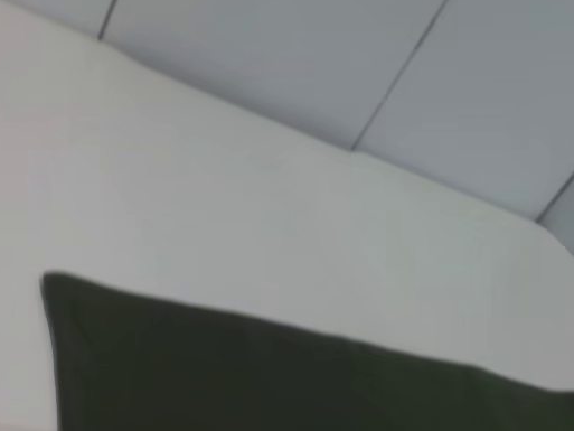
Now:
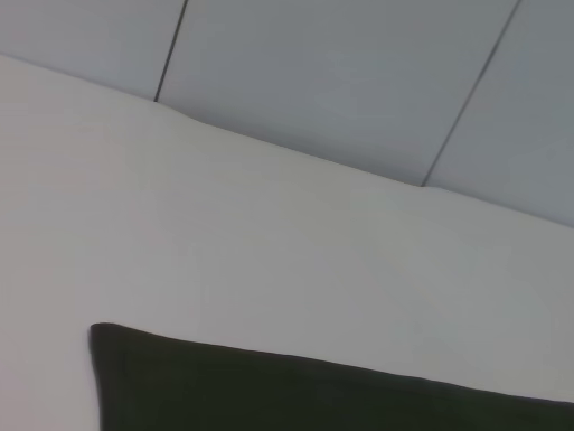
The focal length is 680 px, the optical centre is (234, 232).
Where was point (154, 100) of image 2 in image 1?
[99, 37]
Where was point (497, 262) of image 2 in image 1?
[415, 229]
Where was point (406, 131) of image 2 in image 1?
[343, 95]
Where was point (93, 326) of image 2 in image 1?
[45, 274]
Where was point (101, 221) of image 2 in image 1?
[48, 164]
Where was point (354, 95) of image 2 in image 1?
[298, 55]
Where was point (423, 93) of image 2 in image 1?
[363, 60]
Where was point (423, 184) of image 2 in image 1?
[353, 148]
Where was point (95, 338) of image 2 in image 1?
[48, 286]
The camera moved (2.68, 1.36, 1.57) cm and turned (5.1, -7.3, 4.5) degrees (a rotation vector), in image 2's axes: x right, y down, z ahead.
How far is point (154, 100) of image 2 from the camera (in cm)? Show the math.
In image 1: (99, 37)
Lens distortion: small
With the camera's turn undone = (99, 37) rotated by (-5.1, 7.3, -4.5) degrees = (177, 111)
Shift in x = 177 - 154 = 23 px
Pixels from centre = 177 - 234 = -57 px
Depth = (focal length * move right - pixels from centre * move ahead) / shift = (680 * 2.68 - (-57) * 1.57) / 23 = (1822.4 - (-89.49)) / 23 = 1911.89 / 23 = 83.1 cm
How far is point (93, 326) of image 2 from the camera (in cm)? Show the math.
In image 1: (45, 274)
Lens distortion: small
With the camera's turn undone = (45, 274) rotated by (-5.1, 7.3, -4.5) degrees = (140, 345)
Shift in x = 140 - 93 = 47 px
Pixels from centre = 140 - 234 = -94 px
Depth = (focal length * move right - pixels from centre * move ahead) / shift = (680 * 2.68 - (-94) * 1.57) / 47 = (1822.4 - (-147.58)) / 47 = 1969.98 / 47 = 41.9 cm
